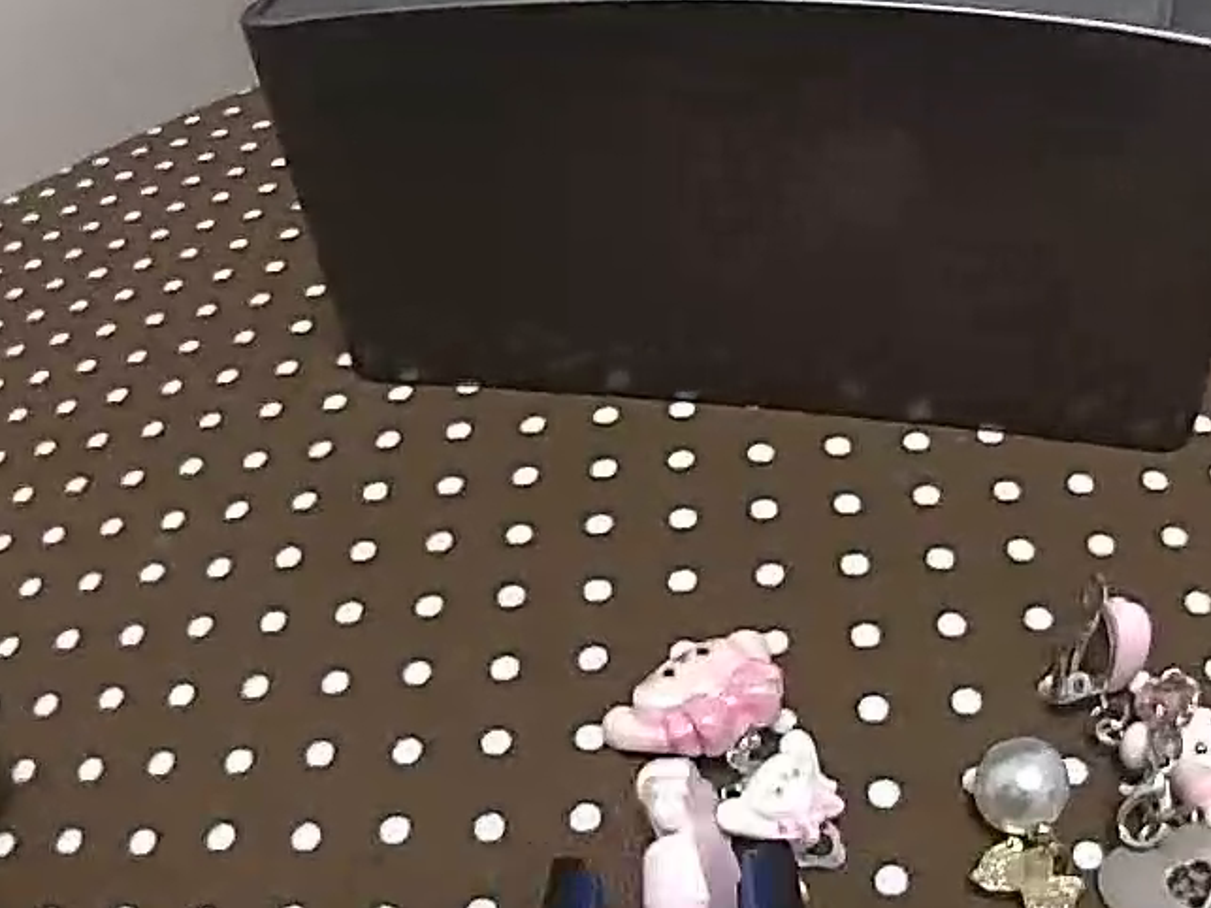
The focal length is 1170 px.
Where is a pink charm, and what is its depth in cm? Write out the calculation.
Position in the image: (707, 697)
Opposite edges: (604, 719), (782, 681)
Size in pixels = sqrt((782 - 604)^2 + (719 - 681)^2) = 182 px
True size: about 2.3 cm
Depth = focal length * true size / size in pixels = 1170 * 2.3 / 182 = 14.8 cm
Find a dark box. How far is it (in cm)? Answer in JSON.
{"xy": [895, 127], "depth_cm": 13.8}
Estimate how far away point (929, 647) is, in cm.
15.1
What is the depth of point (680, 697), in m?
0.140
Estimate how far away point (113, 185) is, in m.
0.262
